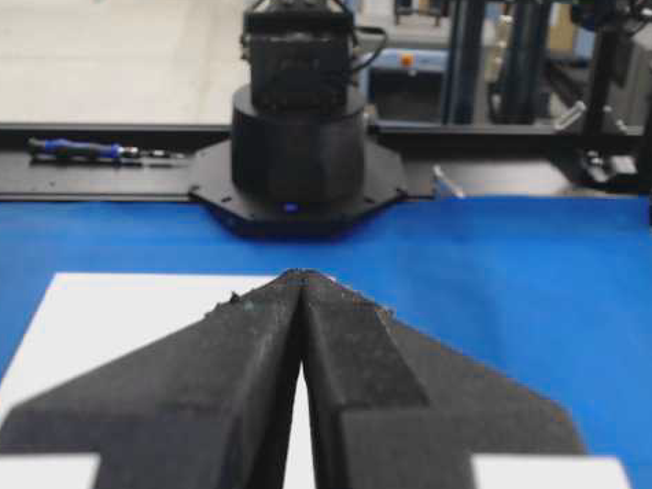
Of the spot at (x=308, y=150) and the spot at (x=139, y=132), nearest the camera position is the spot at (x=308, y=150).
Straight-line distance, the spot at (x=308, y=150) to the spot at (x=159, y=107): 79.9 inches.
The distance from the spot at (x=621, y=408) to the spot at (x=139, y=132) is 35.9 inches.
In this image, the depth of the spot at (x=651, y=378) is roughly 4.1 inches.
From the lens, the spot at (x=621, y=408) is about 4.0 inches away.
